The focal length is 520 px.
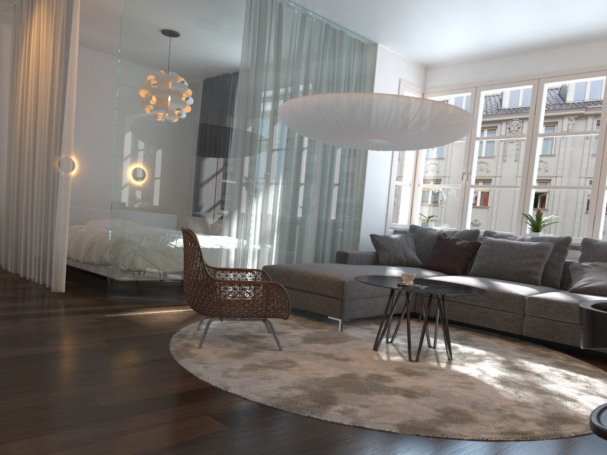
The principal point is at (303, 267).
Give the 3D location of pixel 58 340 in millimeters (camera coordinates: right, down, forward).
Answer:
(-1438, 436, 3083)

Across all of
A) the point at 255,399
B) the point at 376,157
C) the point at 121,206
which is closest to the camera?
the point at 255,399

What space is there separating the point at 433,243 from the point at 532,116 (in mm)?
1664

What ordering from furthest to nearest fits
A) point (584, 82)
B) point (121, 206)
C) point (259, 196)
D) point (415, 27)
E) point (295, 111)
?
point (584, 82), point (415, 27), point (259, 196), point (121, 206), point (295, 111)

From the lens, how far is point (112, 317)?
3.84m

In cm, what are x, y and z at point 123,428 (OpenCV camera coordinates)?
(-67, 60, 195)

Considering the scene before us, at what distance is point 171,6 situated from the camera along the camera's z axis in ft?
12.9

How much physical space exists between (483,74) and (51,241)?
15.7 ft

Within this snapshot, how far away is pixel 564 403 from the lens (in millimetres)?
2654

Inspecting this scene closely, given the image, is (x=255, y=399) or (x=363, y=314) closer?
(x=255, y=399)

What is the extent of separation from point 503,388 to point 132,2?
355 centimetres

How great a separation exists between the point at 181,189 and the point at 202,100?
2.43ft

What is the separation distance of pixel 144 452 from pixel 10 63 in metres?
5.21

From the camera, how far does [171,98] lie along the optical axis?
4030 mm

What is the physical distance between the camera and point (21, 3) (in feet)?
17.1

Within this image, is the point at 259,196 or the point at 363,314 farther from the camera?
the point at 259,196

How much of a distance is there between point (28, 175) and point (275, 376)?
12.1ft

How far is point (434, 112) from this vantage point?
3340mm

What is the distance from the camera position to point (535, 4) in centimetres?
440

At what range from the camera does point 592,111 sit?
54.5 m

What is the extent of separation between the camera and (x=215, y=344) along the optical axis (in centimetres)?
327

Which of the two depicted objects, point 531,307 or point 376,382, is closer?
point 376,382

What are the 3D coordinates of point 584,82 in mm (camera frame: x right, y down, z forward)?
(29475, -19360, 55048)
